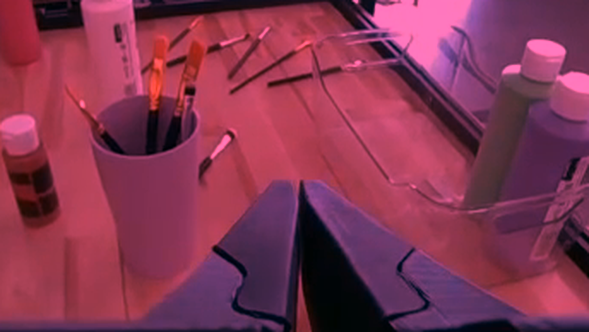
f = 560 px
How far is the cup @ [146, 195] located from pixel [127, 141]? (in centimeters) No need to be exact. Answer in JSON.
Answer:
{"result_cm": 5}
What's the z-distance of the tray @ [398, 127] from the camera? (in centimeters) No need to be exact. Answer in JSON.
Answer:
{"result_cm": 61}
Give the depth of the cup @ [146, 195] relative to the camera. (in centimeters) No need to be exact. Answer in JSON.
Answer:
{"result_cm": 38}
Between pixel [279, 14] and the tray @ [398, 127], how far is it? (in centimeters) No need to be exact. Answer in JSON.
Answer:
{"result_cm": 31}
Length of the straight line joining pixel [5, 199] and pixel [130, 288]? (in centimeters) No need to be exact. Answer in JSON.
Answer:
{"result_cm": 16}
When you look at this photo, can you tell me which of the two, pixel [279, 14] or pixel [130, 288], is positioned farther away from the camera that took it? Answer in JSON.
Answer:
{"result": "pixel [279, 14]"}
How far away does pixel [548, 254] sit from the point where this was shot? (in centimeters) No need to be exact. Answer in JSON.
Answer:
{"result_cm": 45}
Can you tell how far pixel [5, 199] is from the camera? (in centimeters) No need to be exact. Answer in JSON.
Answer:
{"result_cm": 49}
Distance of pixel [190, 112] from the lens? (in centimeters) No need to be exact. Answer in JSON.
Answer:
{"result_cm": 39}
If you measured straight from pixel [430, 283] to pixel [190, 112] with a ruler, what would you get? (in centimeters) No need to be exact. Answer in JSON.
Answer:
{"result_cm": 34}
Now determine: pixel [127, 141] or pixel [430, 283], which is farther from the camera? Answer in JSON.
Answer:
{"result": "pixel [127, 141]"}
